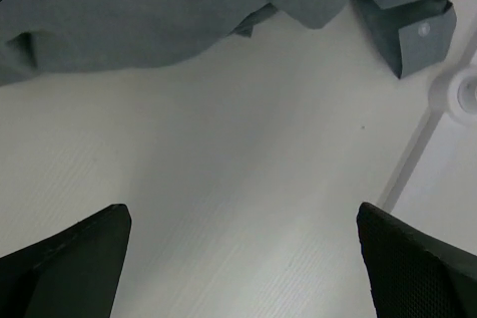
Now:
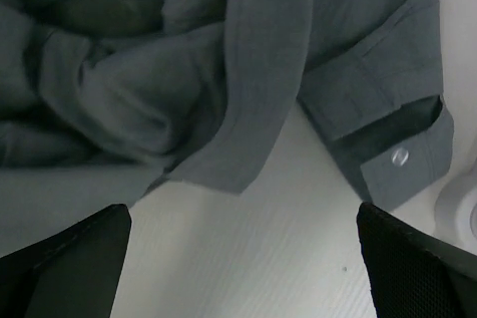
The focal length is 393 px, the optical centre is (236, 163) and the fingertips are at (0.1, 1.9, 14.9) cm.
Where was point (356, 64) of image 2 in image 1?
out of view
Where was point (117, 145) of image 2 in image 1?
out of view
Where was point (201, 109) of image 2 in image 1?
out of view
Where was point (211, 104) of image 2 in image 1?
out of view
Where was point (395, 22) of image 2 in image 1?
out of view
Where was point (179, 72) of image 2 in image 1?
out of view
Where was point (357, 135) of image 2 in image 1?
[395, 12]
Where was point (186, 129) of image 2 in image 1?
out of view
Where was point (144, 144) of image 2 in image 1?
out of view
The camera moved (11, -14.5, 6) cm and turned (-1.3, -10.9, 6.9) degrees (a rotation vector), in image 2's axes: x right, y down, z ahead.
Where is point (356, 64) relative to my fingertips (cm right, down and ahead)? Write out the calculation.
Match in image 1: out of view, so can't triangulate
Estimated depth ≈ 26.9 cm
Right of the camera = (x − centre x) × depth ÷ focal length = (356 − 236) × 26.9 ÷ 393 = 8.2 cm
Down from the camera = (y − centre y) × depth ÷ focal length = (64 − 163) × 26.9 ÷ 393 = -6.8 cm
From the fingertips = (right, down, depth) − fingertips = (8.2, -6.8, 26.9) − (0.1, 1.9, 14.9) = (8.1, -8.7, 12.0) cm
Between the fingers? no
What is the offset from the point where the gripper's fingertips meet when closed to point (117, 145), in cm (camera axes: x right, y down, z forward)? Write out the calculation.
Match in image 1: out of view, so can't triangulate
Estimated depth ≈ 23.1 cm
Right of the camera = (x − centre x) × depth ÷ focal length = (117 − 236) × 23.1 ÷ 393 = -7.0 cm
Down from the camera = (y − centre y) × depth ÷ focal length = (145 − 163) × 23.1 ÷ 393 = -1.1 cm
From the fingertips = (right, down, depth) − fingertips = (-7.0, -1.1, 23.1) − (0.1, 1.9, 14.9) = (-7.1, -3.0, 8.2) cm
Between the fingers? no
